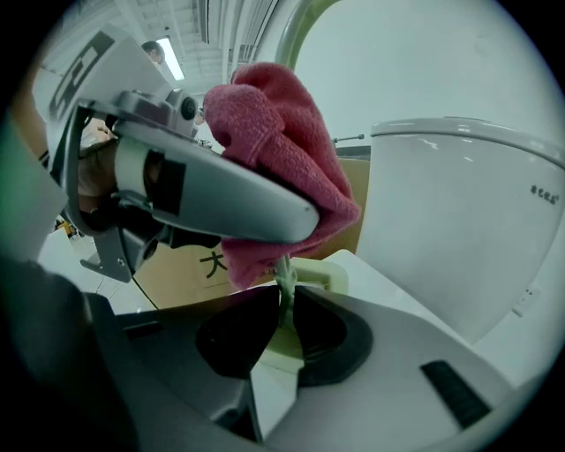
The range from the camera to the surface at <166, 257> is 10.6 inches.
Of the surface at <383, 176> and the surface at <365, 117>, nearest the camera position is the surface at <383, 176>.
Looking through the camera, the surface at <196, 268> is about 12.3 inches away.
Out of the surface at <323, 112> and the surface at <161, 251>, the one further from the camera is the surface at <323, 112>.
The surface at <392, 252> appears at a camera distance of 9.3 inches.
